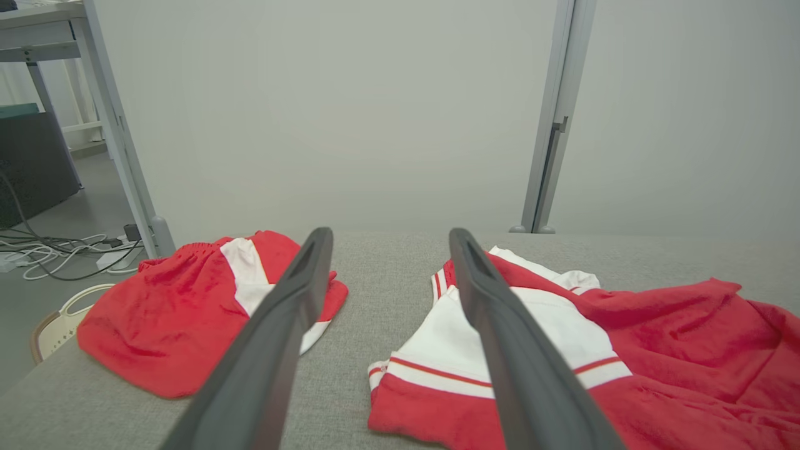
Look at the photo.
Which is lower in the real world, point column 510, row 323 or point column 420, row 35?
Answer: point column 510, row 323
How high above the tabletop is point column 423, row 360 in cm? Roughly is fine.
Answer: 2
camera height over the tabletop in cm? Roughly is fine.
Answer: 21
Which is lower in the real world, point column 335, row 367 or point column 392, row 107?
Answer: point column 335, row 367
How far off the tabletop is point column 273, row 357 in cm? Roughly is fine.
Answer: 15
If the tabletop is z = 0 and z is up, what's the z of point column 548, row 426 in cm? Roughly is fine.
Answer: 15
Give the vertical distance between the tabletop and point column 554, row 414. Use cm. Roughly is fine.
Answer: 15
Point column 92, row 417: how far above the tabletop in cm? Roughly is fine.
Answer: 0
